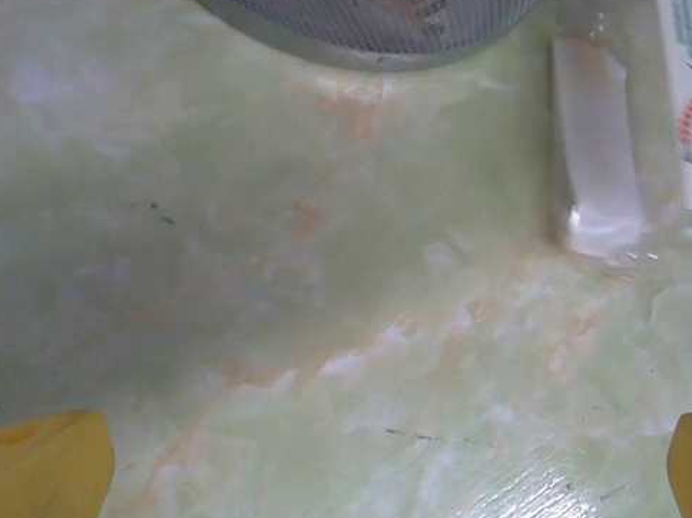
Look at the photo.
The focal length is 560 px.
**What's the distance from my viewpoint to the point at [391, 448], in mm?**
208 mm.

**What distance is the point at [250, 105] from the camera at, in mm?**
223 mm.

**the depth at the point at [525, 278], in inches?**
9.3 in.

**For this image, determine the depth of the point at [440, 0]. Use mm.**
199 mm.

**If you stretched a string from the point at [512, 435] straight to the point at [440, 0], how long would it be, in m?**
0.167 m.

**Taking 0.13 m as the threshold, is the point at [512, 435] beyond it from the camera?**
Yes.

